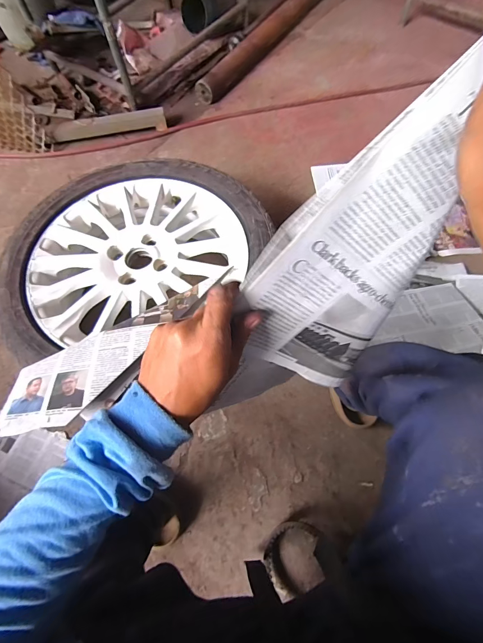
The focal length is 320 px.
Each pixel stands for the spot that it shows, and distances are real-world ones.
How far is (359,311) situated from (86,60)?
1.78 m

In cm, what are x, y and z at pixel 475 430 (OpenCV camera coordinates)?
(19.1, 8.9, 26.4)

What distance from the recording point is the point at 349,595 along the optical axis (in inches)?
14.29

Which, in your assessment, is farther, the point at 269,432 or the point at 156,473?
the point at 269,432

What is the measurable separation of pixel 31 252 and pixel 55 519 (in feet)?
2.03

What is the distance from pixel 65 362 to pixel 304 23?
1827 millimetres

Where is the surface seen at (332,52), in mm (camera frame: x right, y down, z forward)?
(374, -1102, 1327)

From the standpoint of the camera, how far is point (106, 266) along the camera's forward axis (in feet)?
2.15

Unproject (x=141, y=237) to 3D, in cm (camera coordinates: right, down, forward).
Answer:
(-21.3, -18.0, 69.1)

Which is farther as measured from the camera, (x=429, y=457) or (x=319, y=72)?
(x=319, y=72)

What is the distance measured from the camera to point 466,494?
0.901ft

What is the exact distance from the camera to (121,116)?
1.12 m

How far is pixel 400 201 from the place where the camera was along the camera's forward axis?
21.1 cm

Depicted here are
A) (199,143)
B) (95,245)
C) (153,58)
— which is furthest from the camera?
(153,58)

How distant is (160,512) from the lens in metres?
0.60

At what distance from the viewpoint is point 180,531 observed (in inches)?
24.16

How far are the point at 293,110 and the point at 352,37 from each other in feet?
1.73

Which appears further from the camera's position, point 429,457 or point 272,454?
point 272,454

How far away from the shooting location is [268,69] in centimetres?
133.7

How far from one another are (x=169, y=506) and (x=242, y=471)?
5.99 inches

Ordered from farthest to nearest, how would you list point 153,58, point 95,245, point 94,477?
point 153,58 > point 95,245 > point 94,477

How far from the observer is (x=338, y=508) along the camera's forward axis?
619mm

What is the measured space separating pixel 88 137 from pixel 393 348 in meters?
1.24
